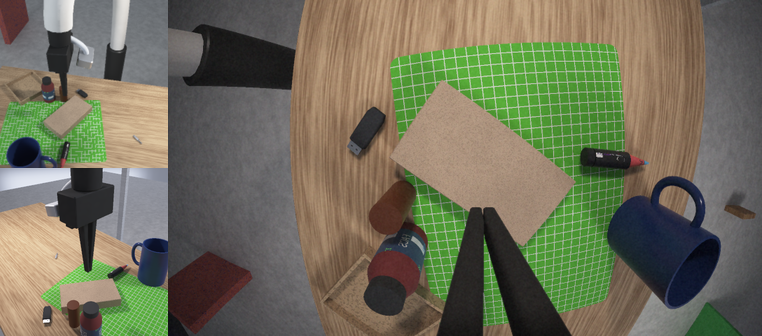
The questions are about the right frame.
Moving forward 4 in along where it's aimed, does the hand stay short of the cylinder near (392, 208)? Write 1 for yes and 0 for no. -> 0
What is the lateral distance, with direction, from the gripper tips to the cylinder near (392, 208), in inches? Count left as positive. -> 2.4
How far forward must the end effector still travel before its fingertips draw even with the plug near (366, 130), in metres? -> 0.093
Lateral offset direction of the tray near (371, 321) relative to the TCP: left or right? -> left
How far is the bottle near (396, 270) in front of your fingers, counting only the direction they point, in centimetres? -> 2.8
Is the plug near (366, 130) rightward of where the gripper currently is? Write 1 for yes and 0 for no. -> 0
